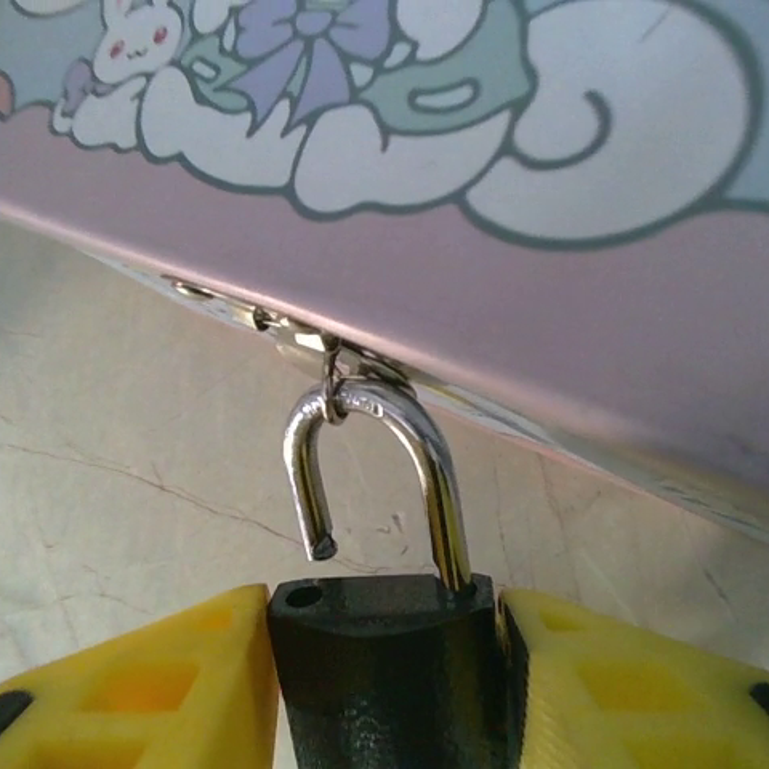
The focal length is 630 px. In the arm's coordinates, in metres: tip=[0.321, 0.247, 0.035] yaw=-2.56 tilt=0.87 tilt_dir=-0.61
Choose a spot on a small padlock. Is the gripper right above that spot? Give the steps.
Small padlock: at (386, 681)
Where the gripper would land: (388, 624)
Error right in the picture ≈ 0.006 m
Error up in the picture ≈ -0.007 m
Picture right, in the arm's axes = (cos(yaw), sin(yaw)) = (cos(-2.56), sin(-2.56)) = (-0.836, -0.549)
Picture up, in the arm's axes = (-sin(yaw), cos(yaw)) = (0.549, -0.836)
Move = error right × picture right + error up × picture up = 0.006 × (-0.836, -0.549) + (-0.007) × (0.549, -0.836) = (-0.009, 0.003) m
New position = tip + move = (0.321, 0.247) + (-0.009, 0.003) = (0.312, 0.250) m
Length of the move = √((-0.009)² + 0.003²) = 0.009 m
Lined up (within 0.02 m)? 0.009 < 0.02, so yes
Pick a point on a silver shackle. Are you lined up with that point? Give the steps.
Silver shackle: at (426, 439)
Where the gripper would land: (388, 624)
Error right in the picture ≈ 0.015 m
Error up in the picture ≈ 0.021 m
Picture right, in the arm's axes = (cos(yaw), sin(yaw)) = (cos(-2.56), sin(-2.56)) = (-0.836, -0.549)
Picture up, in the arm's axes = (-sin(yaw), cos(yaw)) = (0.549, -0.836)
Move = error right × picture right + error up × picture up = 0.015 × (-0.836, -0.549) + 0.021 × (0.549, -0.836) = (-0.001, -0.026) m
New position = tip + move = (0.321, 0.247) + (-0.001, -0.026) = (0.320, 0.221) m
Length of the move = √((-0.001)² + (-0.026)²) = 0.026 m
Lined up (within 0.02 m)? 0.026 ≥ 0.02, so no
